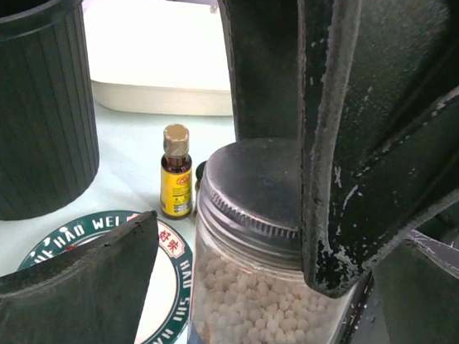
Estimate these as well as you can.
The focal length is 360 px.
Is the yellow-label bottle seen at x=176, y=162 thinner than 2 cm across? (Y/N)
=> N
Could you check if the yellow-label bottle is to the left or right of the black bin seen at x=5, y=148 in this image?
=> Right
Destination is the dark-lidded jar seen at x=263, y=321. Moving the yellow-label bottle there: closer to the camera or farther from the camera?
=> Closer
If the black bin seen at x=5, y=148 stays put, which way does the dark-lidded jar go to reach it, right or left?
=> Left
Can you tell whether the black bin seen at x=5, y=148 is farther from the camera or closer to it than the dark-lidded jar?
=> Farther
